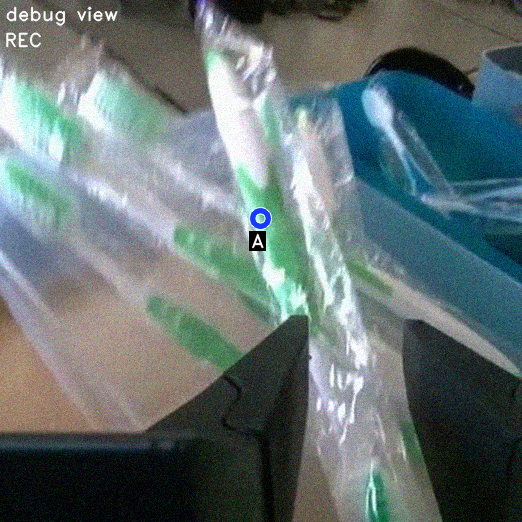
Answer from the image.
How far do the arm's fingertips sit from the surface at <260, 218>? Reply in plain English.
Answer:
Estimated at 6.0 centimeters.
